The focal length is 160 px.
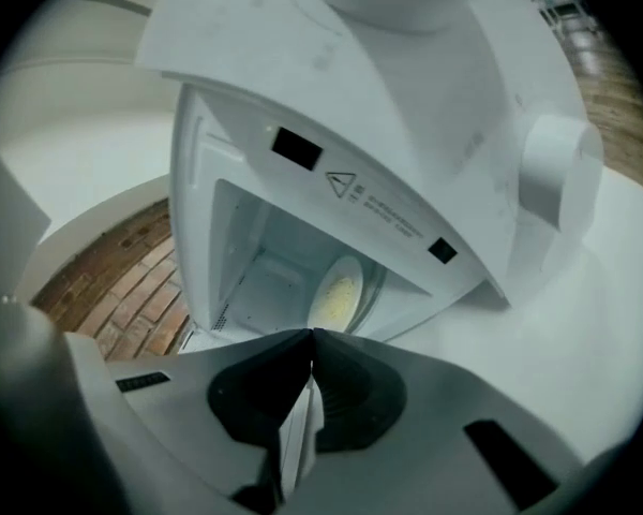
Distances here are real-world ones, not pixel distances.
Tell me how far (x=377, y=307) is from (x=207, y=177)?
0.646ft

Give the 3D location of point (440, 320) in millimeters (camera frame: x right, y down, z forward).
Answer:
(123, 65, 141)

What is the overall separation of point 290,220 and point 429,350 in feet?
1.198

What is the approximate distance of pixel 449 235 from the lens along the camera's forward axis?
84 millimetres

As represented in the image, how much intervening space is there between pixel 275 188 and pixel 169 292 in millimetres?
472

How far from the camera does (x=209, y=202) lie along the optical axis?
0.285 ft

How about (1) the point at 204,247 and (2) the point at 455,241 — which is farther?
(1) the point at 204,247

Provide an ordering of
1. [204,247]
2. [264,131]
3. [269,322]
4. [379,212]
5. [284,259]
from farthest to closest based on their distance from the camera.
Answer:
1. [284,259]
2. [269,322]
3. [204,247]
4. [379,212]
5. [264,131]

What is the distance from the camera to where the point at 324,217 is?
0.089 m

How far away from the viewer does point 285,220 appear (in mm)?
391

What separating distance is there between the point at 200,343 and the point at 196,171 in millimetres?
286

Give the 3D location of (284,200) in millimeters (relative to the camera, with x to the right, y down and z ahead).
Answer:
(-20, -31, 84)

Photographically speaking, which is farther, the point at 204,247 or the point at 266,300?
the point at 266,300

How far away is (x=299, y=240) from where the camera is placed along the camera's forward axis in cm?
42.6

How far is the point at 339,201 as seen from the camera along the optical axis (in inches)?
3.21

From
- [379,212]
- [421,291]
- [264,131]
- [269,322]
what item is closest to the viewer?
[264,131]

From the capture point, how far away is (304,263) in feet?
1.541

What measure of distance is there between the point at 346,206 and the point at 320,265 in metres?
0.382

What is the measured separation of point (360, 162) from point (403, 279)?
0.132 meters

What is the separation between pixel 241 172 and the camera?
7.5 centimetres

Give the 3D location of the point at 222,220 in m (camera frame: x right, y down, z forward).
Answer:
(-0.078, -0.029, 0.113)

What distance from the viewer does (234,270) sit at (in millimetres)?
307

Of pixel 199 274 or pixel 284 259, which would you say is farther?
pixel 284 259
